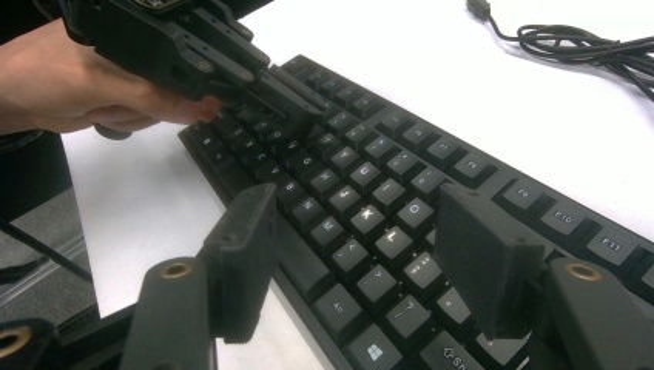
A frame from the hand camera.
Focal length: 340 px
### Under 2300 mm from the camera, the spot at column 37, row 293?
1) No 2) Yes
2) Yes

### Which is further off, the spot at column 323, row 158 or the spot at column 441, row 349?
1) the spot at column 441, row 349 2) the spot at column 323, row 158
2) the spot at column 323, row 158

### In terms of distance to the camera, which is greater: the spot at column 375, row 302 or the spot at column 495, row 319?
1) the spot at column 495, row 319 2) the spot at column 375, row 302
2) the spot at column 375, row 302

### Please tell me the depth of the spot at column 542, row 221 as seen from the camera.
1) 146 mm 2) 85 mm
1) 146 mm

### distance camera the spot at column 500, row 326
1) 73 mm 2) 118 mm 3) 313 mm 4) 192 mm
1) 73 mm

### Not the pixel distance, the real one: how far is the spot at column 495, row 319 from the spot at column 542, row 221?
1) 94 mm 2) 63 mm
1) 94 mm

### How much is the distance from the spot at column 500, row 326 to the spot at column 37, row 293?
1) 4808 mm 2) 753 mm 3) 2592 mm 4) 1397 mm
4) 1397 mm

### Measure how far the spot at column 441, row 349 and the spot at column 323, row 158 are from each other.
1) 243 mm 2) 122 mm
2) 122 mm

